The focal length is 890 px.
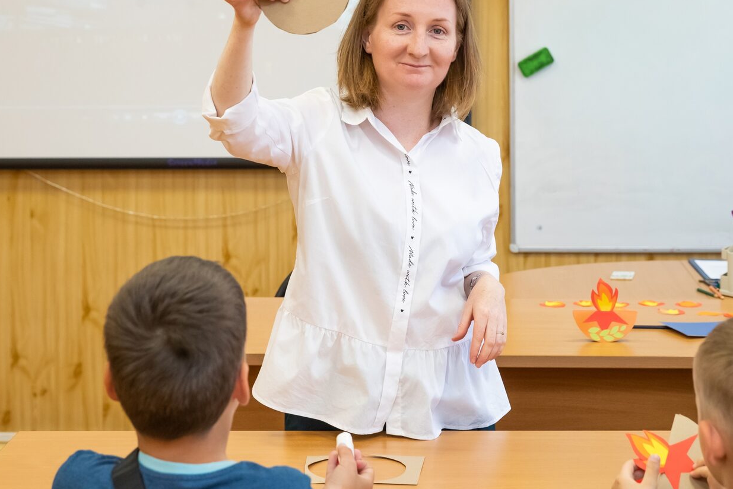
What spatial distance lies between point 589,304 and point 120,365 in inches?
67.9

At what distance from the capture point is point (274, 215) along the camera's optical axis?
353 centimetres

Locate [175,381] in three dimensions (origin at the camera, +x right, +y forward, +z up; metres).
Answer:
(-0.20, 0.94, -0.14)

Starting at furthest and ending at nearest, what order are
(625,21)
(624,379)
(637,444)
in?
1. (625,21)
2. (624,379)
3. (637,444)

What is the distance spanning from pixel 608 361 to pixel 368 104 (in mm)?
806

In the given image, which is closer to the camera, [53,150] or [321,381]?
[321,381]

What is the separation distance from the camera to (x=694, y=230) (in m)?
3.48

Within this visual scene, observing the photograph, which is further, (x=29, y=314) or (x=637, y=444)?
(x=29, y=314)

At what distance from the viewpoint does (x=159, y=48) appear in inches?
135

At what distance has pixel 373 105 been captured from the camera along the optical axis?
59.4 inches

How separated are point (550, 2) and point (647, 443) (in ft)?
8.10

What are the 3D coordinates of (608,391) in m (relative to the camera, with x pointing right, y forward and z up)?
(0.53, 1.97, -0.32)

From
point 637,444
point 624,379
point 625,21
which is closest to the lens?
point 637,444

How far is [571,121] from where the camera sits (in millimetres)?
3459

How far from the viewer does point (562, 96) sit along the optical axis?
345cm

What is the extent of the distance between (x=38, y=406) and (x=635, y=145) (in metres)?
2.61

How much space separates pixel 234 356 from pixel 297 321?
0.46 meters

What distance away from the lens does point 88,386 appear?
3635 millimetres

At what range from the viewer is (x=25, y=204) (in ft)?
11.7

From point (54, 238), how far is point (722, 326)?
3031 mm

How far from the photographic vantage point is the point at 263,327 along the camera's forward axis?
228 centimetres

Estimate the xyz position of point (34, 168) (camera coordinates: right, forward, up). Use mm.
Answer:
(-1293, 3497, 297)

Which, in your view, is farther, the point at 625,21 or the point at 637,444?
the point at 625,21
